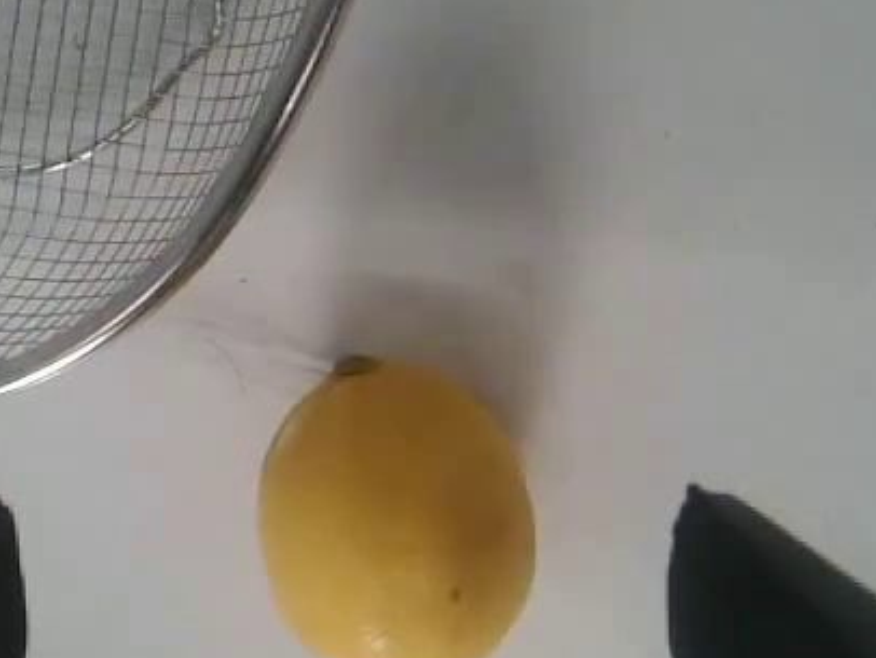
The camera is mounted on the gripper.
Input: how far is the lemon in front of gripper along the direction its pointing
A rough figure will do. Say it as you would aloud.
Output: Seventy-seven millimetres
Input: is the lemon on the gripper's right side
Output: Yes
